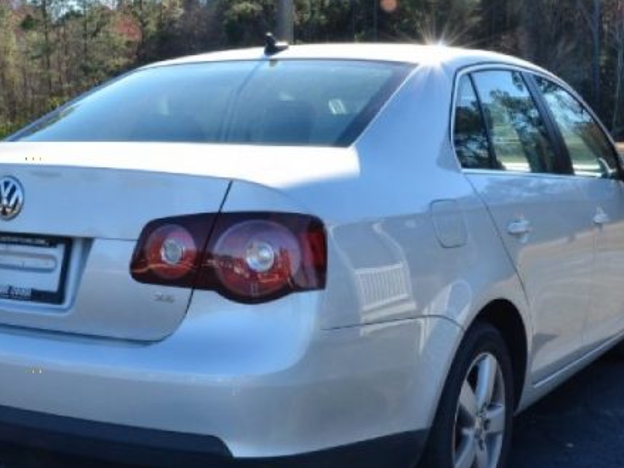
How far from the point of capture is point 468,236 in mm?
3285

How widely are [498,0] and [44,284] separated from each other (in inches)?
2391

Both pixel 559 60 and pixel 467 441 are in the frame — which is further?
pixel 559 60

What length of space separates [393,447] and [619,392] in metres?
2.73

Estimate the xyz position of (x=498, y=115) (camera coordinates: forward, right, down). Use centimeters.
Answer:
(395, 73, -46)

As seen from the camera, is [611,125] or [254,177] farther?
[611,125]

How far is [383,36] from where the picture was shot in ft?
191

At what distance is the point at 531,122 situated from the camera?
4.26 metres

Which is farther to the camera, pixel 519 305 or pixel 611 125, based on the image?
pixel 611 125

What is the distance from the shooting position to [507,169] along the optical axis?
3.79m

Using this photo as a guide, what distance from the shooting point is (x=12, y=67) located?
134 ft

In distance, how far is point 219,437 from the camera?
99.0 inches

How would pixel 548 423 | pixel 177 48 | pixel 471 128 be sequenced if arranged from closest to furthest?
pixel 471 128 < pixel 548 423 < pixel 177 48

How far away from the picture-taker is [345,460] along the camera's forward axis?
8.99 ft

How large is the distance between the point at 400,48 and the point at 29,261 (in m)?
1.80

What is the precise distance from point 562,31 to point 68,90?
1218 inches

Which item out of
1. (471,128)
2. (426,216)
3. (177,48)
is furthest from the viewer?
(177,48)

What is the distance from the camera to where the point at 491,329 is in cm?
344

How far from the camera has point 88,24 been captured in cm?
4737

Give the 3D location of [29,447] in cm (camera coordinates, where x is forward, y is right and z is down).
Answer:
(269, -78, 58)

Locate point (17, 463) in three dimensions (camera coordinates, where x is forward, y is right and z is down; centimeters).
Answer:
(275, -83, 64)

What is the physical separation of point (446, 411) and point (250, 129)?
1119 mm

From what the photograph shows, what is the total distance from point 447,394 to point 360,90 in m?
1.08
